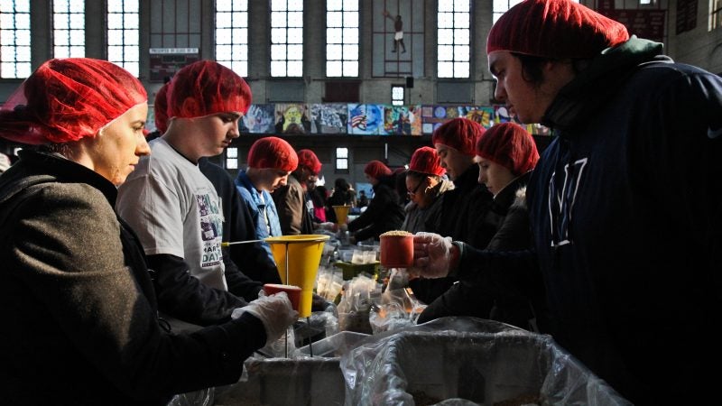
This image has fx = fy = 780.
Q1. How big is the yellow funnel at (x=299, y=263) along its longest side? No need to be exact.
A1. 0.2 meters

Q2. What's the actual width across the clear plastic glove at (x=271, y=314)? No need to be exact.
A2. 0.1 meters

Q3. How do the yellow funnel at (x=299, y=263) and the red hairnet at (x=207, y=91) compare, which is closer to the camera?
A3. the yellow funnel

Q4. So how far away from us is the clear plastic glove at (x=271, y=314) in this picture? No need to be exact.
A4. 1.6 meters

